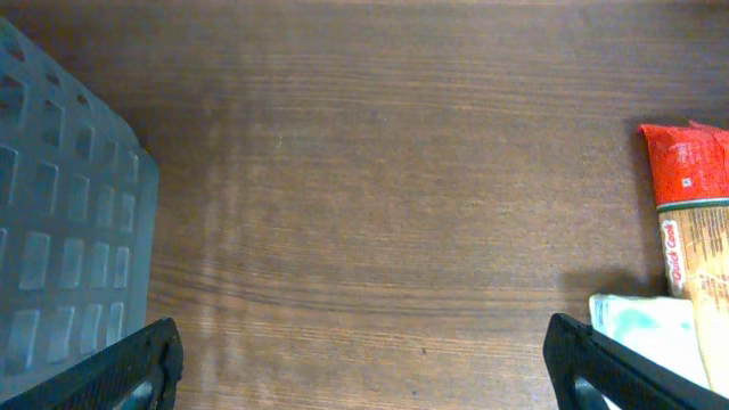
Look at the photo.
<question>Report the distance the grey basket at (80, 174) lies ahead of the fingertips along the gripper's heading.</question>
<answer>5.1 in forward.</answer>
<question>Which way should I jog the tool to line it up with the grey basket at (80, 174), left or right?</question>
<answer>It's left for the grey basket at (80, 174).</answer>
